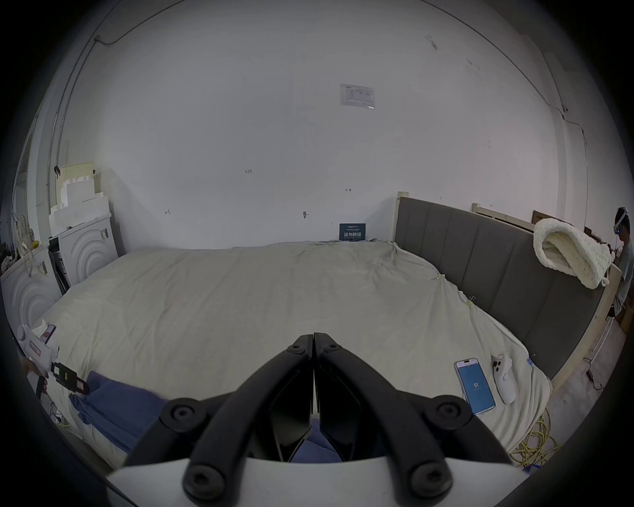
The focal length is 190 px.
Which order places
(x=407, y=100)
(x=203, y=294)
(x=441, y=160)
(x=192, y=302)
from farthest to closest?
(x=441, y=160) > (x=407, y=100) > (x=203, y=294) > (x=192, y=302)

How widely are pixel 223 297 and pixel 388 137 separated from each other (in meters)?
1.265

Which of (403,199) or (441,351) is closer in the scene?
(441,351)

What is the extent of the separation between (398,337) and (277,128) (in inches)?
46.28

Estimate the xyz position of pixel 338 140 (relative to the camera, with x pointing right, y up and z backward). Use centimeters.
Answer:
(12.6, 68.8, -99.7)

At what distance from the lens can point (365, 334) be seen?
448 mm

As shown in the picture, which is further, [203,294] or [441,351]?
[203,294]

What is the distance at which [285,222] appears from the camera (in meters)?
1.152

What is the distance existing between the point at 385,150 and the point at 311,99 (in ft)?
1.859

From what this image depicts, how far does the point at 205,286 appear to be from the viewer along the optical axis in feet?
2.138

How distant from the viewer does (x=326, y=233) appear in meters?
1.201

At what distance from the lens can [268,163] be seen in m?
1.013

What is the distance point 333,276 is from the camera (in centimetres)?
73.9

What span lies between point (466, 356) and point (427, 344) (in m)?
0.117

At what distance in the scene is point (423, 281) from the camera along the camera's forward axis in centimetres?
64.9

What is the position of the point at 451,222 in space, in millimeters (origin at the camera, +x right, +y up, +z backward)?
(532, 124, -615)

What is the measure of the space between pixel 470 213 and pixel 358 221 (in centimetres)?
73.0

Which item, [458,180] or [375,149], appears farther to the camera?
[458,180]

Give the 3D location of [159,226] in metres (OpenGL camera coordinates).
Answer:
(-1.154, 0.204, -1.052)

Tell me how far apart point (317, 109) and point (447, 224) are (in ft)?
3.143

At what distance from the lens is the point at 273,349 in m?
0.407

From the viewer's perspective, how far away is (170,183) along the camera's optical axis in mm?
961

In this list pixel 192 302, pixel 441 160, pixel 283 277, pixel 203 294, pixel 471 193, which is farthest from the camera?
pixel 471 193
